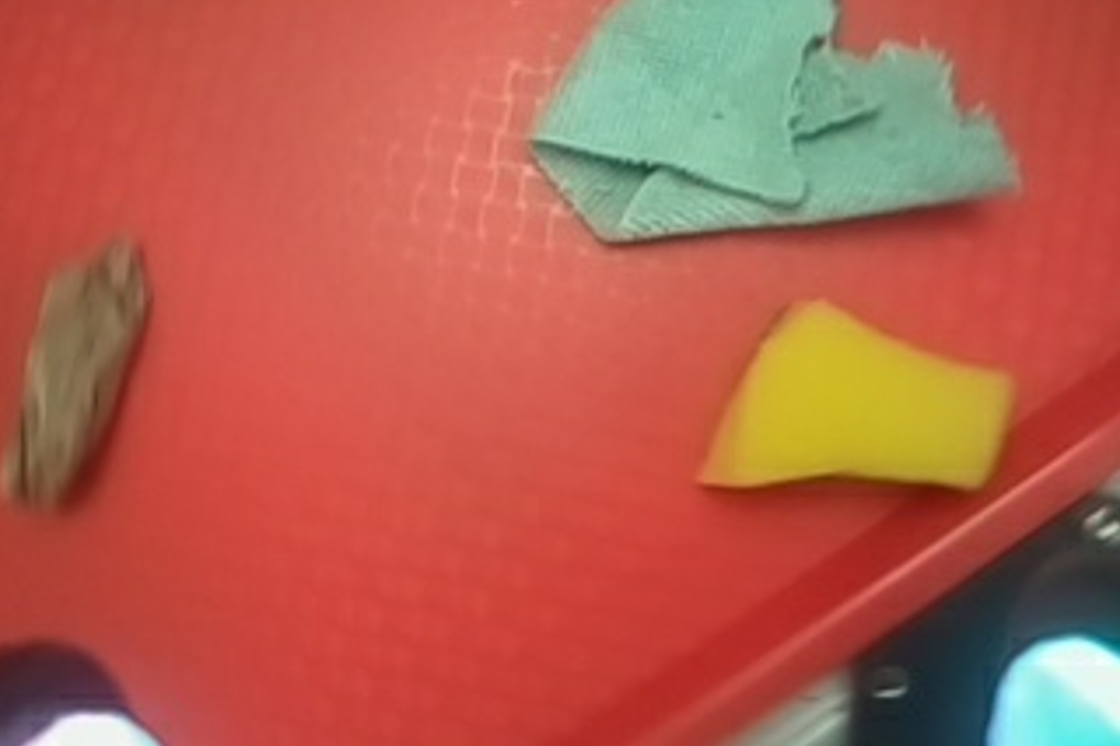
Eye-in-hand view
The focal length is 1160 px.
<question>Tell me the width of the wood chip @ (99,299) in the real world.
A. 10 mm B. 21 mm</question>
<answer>B.</answer>
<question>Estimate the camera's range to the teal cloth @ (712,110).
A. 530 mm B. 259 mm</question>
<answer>B.</answer>
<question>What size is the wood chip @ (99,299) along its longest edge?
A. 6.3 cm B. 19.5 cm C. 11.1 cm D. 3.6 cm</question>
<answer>A.</answer>
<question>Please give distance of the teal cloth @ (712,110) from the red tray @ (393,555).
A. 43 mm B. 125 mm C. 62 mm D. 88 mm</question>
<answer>B.</answer>
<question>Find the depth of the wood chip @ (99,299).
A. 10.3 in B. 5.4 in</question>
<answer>A.</answer>
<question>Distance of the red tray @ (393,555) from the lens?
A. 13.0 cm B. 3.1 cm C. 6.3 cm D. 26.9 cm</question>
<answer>D.</answer>
